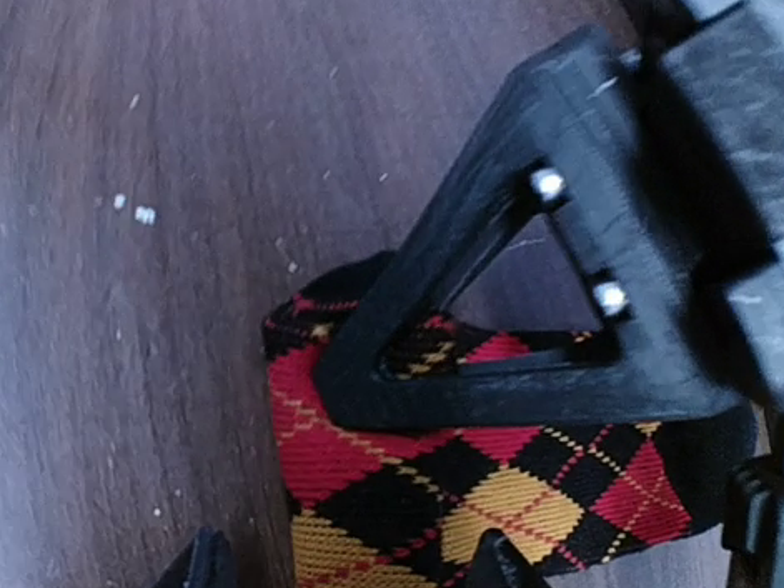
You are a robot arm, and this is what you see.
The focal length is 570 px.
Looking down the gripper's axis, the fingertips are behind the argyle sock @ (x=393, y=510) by 13 mm.
